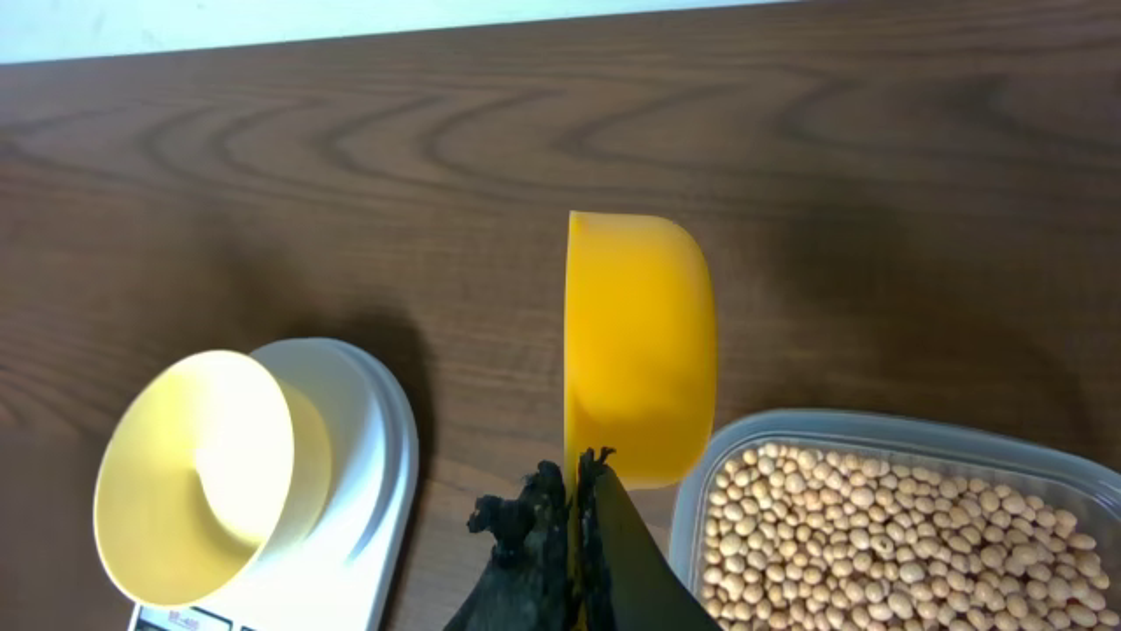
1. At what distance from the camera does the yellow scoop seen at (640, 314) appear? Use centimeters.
11 cm.
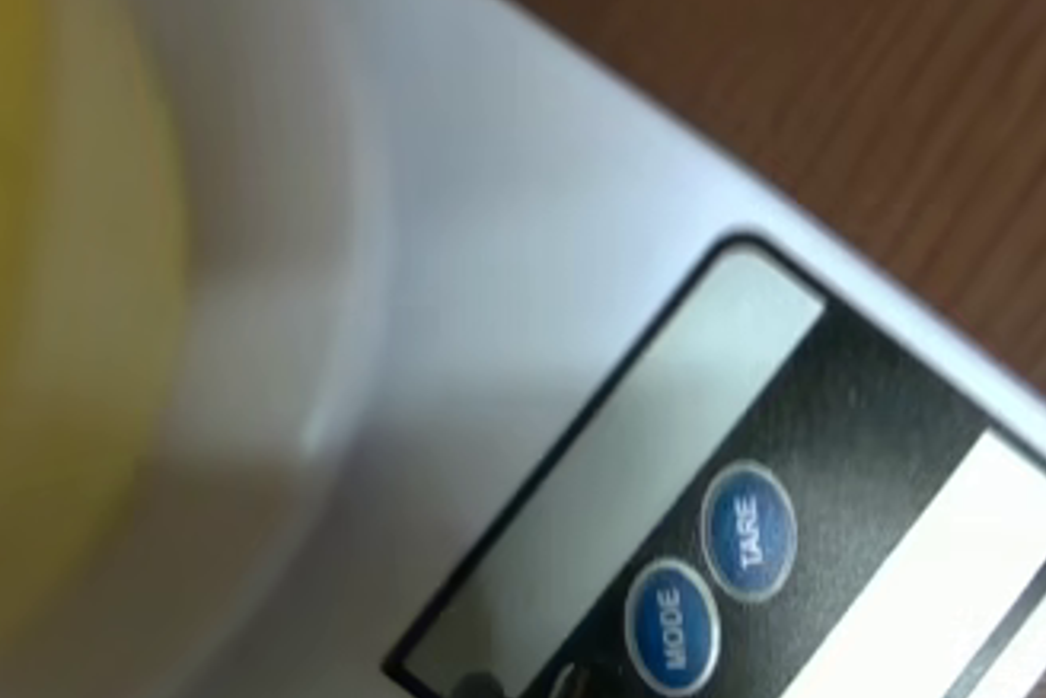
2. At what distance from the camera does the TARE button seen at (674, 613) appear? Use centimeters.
12 cm.
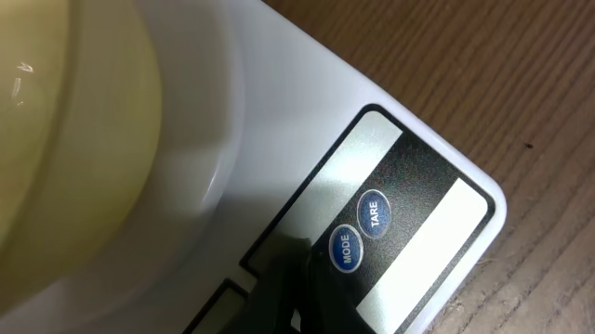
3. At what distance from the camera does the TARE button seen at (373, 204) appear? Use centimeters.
10 cm.
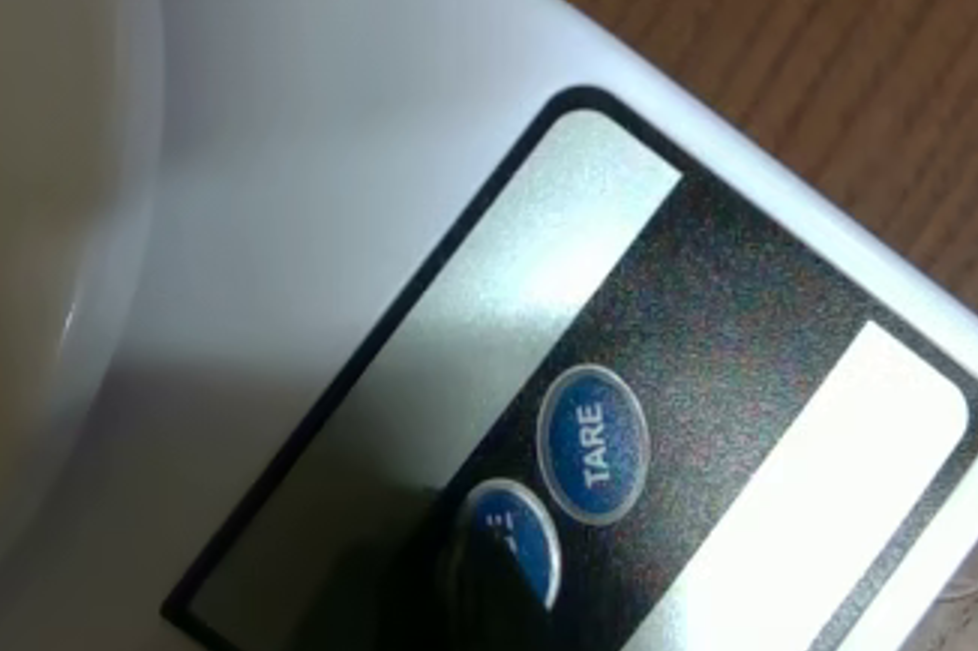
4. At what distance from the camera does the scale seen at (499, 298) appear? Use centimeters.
10 cm.
